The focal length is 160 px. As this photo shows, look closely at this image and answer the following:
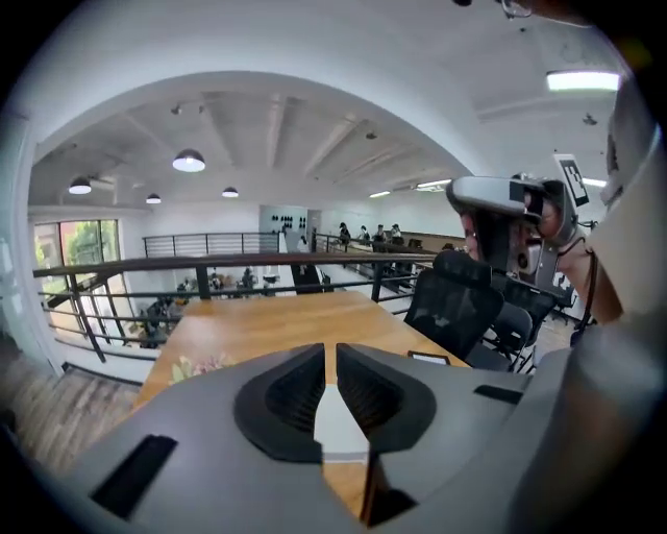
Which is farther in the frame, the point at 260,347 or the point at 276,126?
the point at 276,126

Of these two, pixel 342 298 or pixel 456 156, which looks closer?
pixel 342 298

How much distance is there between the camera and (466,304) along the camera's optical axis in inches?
25.63

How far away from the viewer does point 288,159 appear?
447.9cm

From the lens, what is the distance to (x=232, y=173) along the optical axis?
460.7 cm

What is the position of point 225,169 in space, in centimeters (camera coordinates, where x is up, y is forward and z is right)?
(347.8, 442.6, -381.5)

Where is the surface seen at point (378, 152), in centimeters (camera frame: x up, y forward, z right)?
(304.8, 356.5, 122.1)

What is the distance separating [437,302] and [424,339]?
0.324m

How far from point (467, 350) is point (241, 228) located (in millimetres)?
6757

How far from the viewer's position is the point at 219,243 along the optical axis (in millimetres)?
5261

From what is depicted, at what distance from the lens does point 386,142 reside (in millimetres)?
3023

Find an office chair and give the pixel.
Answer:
(459,302)

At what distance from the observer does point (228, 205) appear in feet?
16.747

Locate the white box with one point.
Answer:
[339,421]

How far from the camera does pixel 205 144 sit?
2.862 metres

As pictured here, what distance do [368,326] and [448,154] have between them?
75.85 inches

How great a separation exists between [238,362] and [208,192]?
658.5 cm

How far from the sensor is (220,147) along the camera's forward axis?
3.189 metres

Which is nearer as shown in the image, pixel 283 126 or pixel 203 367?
pixel 203 367
